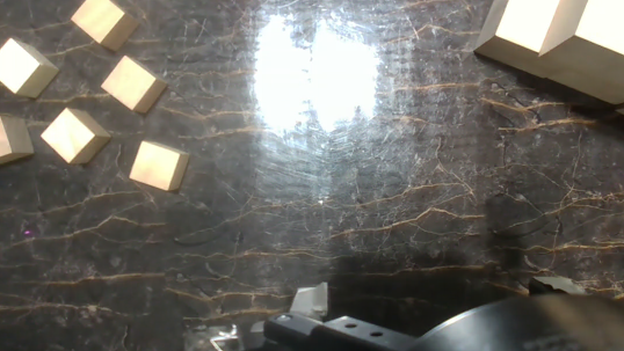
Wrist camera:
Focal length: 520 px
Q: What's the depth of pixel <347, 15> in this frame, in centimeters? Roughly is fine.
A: 42 centimeters
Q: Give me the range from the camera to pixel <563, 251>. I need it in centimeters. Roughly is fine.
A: 42 centimeters
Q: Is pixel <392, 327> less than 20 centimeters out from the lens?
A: no
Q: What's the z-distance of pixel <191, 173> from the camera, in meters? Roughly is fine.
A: 0.43 meters
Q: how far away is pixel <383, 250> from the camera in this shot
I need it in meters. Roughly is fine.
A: 0.42 meters
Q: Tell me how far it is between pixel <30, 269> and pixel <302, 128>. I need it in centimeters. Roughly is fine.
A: 25 centimeters
